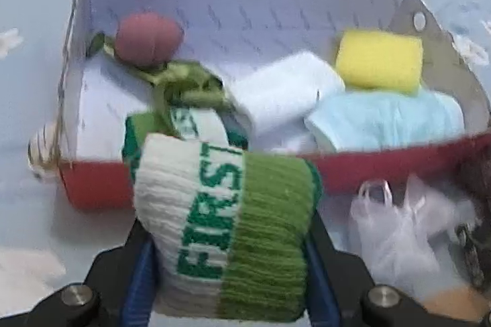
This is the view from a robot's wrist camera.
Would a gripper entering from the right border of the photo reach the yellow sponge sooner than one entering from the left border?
yes

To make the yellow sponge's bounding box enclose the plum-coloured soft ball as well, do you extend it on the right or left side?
left

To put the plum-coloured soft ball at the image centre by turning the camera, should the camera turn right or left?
left

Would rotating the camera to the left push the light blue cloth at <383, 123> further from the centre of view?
yes

